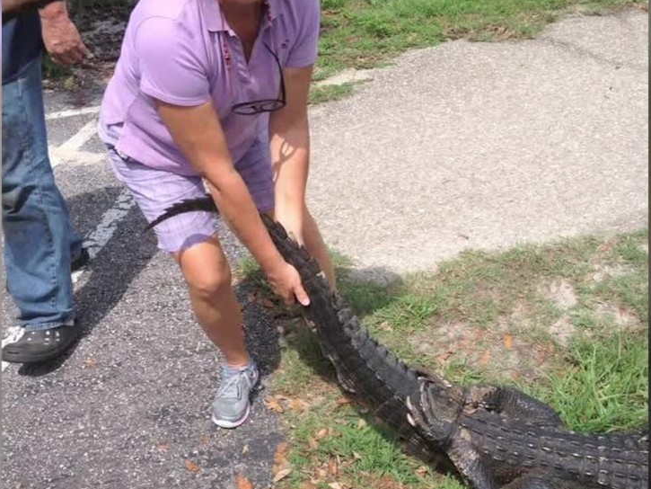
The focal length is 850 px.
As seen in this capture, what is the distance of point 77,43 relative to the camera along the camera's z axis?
2.64 m

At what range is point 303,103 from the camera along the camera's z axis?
2442 mm

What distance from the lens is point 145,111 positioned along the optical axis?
7.64ft

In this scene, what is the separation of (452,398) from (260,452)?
62 centimetres

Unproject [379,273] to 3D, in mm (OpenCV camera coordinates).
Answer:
(218, 119, 3466)

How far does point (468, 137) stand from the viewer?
461 cm

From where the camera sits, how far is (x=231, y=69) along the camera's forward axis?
216 centimetres

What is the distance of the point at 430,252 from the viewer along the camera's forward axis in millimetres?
3599

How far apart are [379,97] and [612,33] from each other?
1819 mm

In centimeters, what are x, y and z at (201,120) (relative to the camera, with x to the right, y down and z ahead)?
(-30, -31, 209)

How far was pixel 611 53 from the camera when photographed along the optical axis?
5526 millimetres

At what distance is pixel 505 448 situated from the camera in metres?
2.50

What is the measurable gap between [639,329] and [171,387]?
65.6 inches

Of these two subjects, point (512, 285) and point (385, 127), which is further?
point (385, 127)

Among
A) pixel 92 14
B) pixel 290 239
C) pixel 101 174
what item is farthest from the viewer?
pixel 92 14

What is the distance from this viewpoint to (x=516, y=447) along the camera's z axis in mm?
2501

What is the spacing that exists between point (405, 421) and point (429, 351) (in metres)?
0.54

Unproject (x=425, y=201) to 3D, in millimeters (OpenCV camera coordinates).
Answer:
(467, -200, 4015)

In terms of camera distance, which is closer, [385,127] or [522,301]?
[522,301]

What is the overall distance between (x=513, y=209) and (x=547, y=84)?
1.58 metres

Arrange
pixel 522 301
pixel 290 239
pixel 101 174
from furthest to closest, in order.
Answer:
pixel 101 174
pixel 522 301
pixel 290 239

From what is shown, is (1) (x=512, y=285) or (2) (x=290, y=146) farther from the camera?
(1) (x=512, y=285)

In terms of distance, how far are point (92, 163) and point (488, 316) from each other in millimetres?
2449
